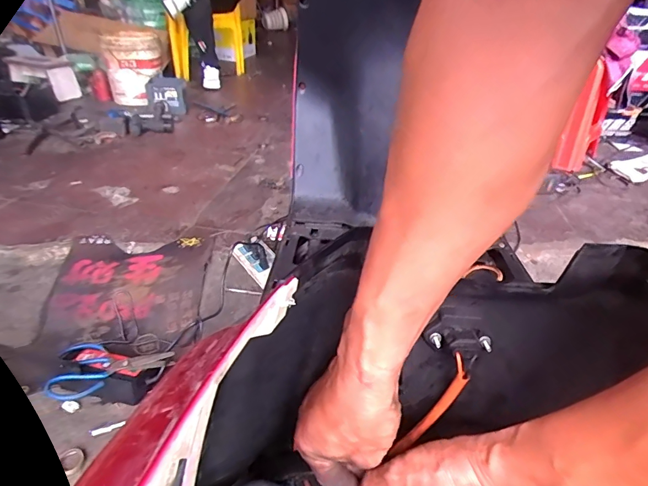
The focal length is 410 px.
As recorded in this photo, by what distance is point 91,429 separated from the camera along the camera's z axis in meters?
0.764

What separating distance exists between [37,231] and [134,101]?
3.882 feet

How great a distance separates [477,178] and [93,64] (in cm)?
272.3

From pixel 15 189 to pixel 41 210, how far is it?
22.6 cm

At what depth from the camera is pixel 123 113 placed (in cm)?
187.5

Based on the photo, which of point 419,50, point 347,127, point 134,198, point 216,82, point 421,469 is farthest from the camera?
point 216,82

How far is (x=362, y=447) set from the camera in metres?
0.270

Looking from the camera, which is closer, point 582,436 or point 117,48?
point 582,436

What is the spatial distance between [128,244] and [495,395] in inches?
41.15

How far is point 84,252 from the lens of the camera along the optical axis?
3.644ft

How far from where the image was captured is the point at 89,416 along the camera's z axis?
78.9 cm

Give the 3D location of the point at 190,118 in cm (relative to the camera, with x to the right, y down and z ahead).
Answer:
(-58.8, -54.9, 182.8)

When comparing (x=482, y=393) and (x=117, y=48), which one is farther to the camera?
(x=117, y=48)

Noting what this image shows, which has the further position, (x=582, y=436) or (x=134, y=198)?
(x=134, y=198)

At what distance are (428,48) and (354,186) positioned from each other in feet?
1.768

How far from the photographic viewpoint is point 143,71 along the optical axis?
2.004m

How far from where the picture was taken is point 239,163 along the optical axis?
62.34 inches

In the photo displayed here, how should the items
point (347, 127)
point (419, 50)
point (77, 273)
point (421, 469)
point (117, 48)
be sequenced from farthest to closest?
point (117, 48) → point (77, 273) → point (347, 127) → point (421, 469) → point (419, 50)

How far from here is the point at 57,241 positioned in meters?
1.137

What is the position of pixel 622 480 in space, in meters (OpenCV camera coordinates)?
(0.139, 0.110, 0.193)

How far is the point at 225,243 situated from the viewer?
1.157 meters

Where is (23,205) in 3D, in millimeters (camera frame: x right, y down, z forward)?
(-937, -116, 1290)

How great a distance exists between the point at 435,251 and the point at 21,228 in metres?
1.323
